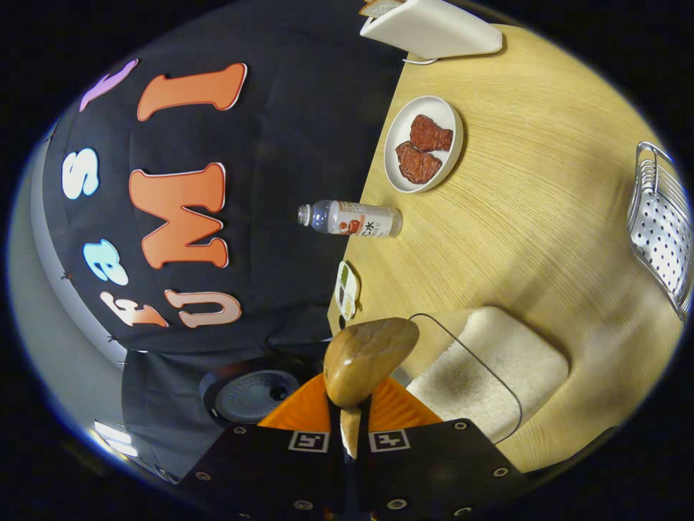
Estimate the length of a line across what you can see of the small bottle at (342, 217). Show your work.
True size ≈ 19.7 cm
Opposite edges: (297, 213), (401, 224)
Apparent size = sqrt((401 - 297)^2 + (224 - 213)^2) = 105 px
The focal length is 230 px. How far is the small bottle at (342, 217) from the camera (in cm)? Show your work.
Depth = focal length * true size / apparent size = 230 * 19.7 / 105 = 43.2 cm
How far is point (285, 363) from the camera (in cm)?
39.5
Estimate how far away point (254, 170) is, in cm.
55.4
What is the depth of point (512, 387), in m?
0.163
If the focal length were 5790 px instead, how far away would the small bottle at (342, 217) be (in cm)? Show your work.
Depth = focal length * true size / apparent size = 5790 * 19.7 / 105 = 1086.3 cm
